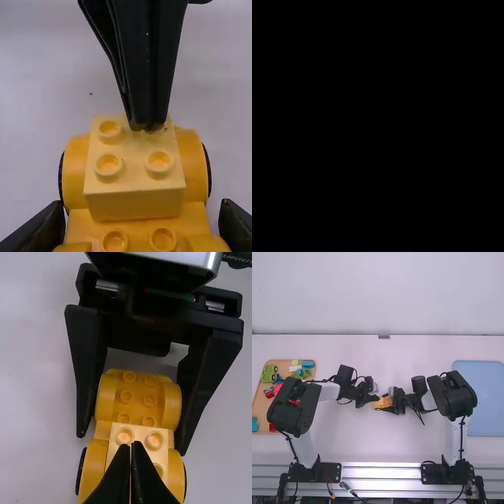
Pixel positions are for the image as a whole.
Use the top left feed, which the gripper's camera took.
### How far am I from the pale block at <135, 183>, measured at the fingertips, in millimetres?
about 27 mm

